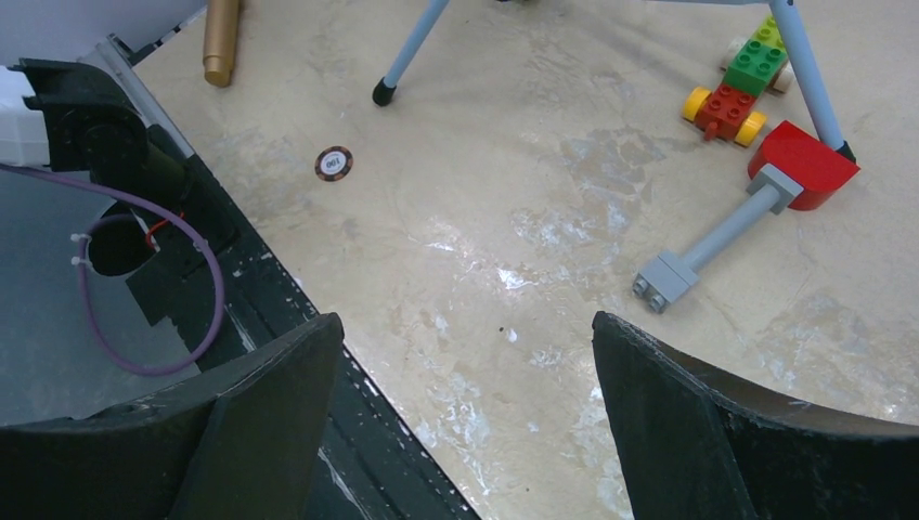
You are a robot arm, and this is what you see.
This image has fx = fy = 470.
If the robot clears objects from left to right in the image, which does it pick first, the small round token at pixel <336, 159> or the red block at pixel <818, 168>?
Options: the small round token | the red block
the small round token
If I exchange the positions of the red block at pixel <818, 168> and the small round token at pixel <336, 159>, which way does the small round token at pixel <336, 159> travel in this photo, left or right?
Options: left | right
right
